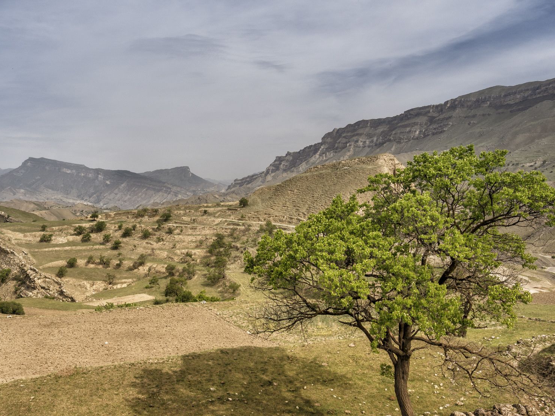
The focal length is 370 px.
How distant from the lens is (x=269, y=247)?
12.3m

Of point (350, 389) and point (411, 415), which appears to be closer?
point (411, 415)

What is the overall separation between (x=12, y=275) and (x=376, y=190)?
44874 mm

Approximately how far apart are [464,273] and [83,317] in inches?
868

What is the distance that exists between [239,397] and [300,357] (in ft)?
18.8

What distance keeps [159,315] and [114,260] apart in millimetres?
27124

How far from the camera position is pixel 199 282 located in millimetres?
42186

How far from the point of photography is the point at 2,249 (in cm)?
4190

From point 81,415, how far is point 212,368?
6.82 metres

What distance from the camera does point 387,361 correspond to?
20098 mm

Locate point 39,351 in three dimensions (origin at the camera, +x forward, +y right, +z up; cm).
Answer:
(1669, -1222, -743)

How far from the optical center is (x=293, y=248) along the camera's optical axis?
1164cm

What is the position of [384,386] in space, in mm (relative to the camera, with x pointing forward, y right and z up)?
(17007, 4351, -7761)

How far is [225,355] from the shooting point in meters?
18.9

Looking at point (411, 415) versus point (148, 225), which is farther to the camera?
point (148, 225)

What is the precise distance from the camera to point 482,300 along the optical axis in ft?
47.0

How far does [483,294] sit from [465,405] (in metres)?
5.94

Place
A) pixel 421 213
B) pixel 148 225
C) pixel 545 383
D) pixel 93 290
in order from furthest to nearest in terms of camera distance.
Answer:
pixel 148 225 > pixel 93 290 > pixel 545 383 > pixel 421 213

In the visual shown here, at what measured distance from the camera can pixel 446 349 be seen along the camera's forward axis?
36.9ft

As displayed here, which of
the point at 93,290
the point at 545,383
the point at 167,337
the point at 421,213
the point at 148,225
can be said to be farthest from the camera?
the point at 148,225

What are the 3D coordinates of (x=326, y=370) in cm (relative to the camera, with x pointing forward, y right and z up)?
(1815, 207, -778)

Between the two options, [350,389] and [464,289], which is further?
[350,389]

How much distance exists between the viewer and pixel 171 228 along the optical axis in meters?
62.0
